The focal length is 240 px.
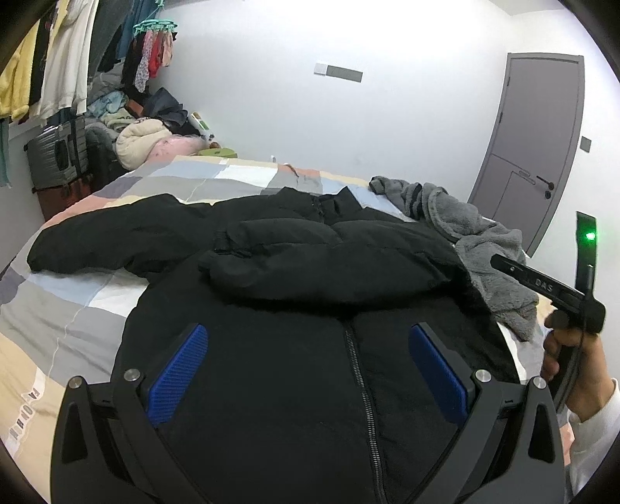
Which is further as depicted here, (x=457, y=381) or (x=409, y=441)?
(x=409, y=441)

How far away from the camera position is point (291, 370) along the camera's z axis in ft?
0.72

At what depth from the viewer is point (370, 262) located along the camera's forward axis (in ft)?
1.01

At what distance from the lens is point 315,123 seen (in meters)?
1.52

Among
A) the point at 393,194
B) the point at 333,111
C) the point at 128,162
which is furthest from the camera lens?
the point at 333,111

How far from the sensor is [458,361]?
2.81 inches

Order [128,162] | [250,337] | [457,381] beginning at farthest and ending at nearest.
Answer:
[128,162] > [250,337] > [457,381]

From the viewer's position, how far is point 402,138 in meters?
1.52

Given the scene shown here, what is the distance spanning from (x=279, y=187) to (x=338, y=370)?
0.59m

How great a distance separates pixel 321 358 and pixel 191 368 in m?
0.18

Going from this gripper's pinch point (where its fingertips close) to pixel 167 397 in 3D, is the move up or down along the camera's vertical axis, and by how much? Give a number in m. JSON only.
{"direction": "down", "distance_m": 0.017}

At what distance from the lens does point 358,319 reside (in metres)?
0.29

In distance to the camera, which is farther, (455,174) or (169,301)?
(455,174)

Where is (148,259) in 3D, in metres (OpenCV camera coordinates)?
(-0.238, 0.007, 0.301)

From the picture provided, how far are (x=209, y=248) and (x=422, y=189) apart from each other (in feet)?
2.05

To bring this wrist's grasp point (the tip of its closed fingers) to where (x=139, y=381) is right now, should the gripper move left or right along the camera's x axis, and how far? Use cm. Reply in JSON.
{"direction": "left", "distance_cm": 5.8}

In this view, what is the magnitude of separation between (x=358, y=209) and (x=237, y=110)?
57.81 inches

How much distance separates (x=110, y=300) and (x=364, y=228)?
415mm

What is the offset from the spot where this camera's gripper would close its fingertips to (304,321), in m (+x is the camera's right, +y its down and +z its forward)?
(-0.003, 0.045, 0.150)

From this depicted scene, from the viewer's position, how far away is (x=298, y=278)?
0.28 meters

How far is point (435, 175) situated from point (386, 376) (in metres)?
1.90

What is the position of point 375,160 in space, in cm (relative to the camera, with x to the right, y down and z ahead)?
(51.6, -72.0, 164.8)

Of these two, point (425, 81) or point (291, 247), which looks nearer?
point (291, 247)

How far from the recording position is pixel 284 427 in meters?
0.17

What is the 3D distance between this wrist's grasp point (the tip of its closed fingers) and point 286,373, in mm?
121

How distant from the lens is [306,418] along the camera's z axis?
6.96 inches

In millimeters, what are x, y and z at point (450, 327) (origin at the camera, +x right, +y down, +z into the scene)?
(219, 109, 305)
